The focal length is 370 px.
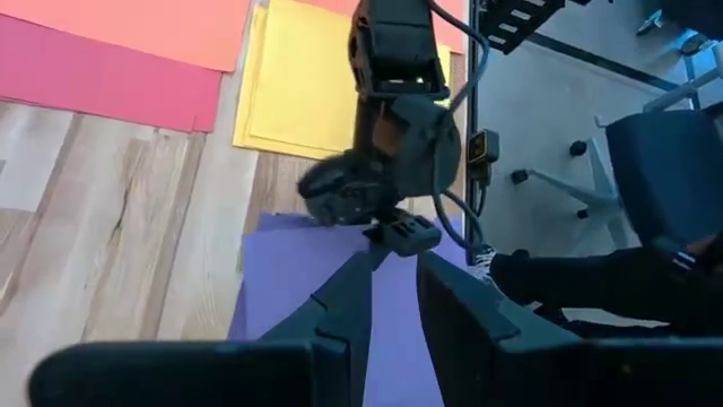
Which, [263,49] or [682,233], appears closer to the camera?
[263,49]

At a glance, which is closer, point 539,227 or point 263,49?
point 263,49

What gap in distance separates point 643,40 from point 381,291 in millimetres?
2625

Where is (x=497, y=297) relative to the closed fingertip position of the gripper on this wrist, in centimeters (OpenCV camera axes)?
(1.7, -0.1, -3.6)

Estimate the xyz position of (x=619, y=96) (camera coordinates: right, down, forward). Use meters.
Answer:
(1.399, -0.608, 1.985)

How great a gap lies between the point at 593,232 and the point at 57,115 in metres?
1.868

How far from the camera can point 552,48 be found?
191.9 centimetres

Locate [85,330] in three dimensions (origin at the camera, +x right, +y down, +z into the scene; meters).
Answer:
(-0.302, 0.133, 0.392)

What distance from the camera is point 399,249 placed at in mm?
361

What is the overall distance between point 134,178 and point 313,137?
0.760 ft

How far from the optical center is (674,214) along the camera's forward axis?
3.556 ft

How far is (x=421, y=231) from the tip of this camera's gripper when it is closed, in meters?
0.258

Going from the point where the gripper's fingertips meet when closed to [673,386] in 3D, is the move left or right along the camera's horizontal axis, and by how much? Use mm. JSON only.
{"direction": "right", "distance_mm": 21}

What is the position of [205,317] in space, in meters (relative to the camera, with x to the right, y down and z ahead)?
(-0.188, 0.129, 0.430)

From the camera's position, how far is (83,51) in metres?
0.460

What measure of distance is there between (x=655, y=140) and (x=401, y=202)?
1.070 metres

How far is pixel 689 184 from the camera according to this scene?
113.7 centimetres

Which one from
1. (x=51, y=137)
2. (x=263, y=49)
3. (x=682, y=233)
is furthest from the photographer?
(x=682, y=233)

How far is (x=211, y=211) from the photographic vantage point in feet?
1.513

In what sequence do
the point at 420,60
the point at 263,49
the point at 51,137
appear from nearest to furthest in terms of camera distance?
the point at 420,60 < the point at 51,137 < the point at 263,49

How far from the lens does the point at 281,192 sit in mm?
495

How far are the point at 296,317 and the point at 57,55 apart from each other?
0.572 m

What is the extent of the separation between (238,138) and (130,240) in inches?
7.12

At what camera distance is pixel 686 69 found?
88.09 inches

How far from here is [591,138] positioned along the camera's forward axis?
1681 mm

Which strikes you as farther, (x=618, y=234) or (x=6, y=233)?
(x=618, y=234)

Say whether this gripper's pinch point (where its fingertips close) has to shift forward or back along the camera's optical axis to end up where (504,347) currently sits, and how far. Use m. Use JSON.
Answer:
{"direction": "back", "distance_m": 0.054}
